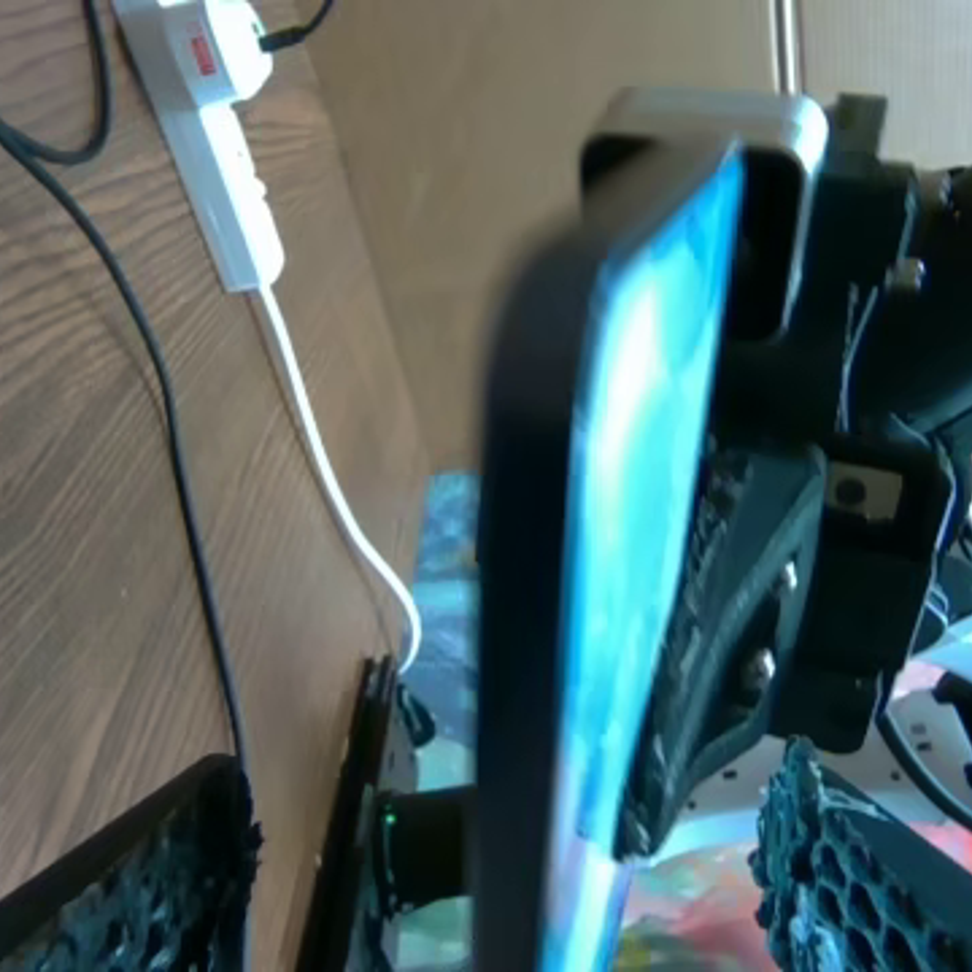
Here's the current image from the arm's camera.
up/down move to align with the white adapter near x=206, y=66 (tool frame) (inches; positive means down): -3
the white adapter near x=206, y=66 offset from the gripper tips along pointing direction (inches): 16
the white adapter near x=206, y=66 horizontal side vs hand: left
